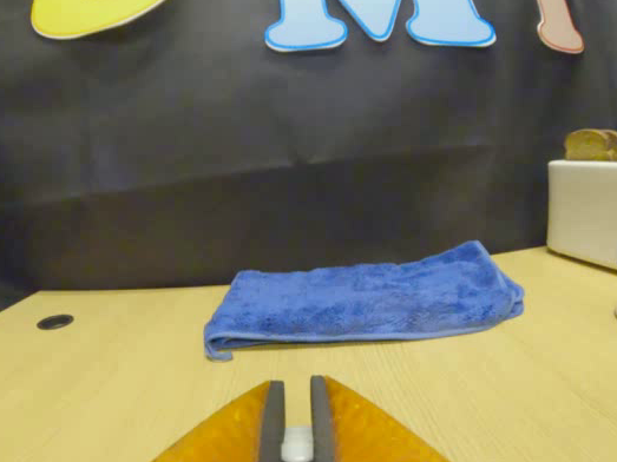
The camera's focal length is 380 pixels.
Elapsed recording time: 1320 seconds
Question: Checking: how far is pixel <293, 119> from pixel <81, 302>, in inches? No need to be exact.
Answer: 19

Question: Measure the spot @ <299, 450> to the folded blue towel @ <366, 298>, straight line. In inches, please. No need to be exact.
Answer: 14

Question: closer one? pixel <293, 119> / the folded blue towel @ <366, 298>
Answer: folded blue towel @ <366, 298>

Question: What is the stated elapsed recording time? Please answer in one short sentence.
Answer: The elapsed recording time is 1320 seconds.

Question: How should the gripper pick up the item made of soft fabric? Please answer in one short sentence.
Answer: It should pinch a fold of the fabric firmly and lift it slowly.

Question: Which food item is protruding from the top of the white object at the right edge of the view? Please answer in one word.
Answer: Bread

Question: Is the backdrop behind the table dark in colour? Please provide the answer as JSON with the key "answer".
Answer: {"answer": "yes"}

